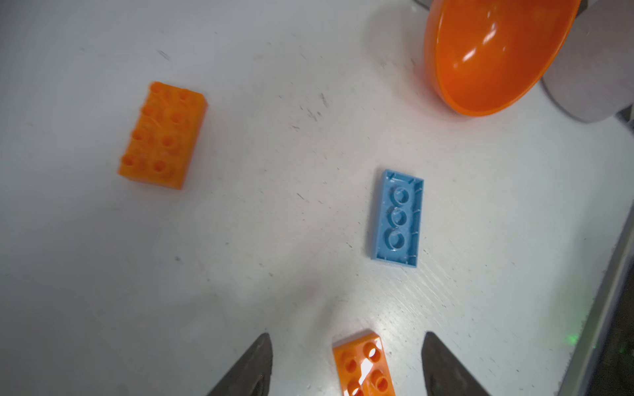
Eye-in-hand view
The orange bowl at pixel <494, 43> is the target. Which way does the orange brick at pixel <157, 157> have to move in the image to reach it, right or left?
right
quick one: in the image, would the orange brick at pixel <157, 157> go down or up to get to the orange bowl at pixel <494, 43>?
up
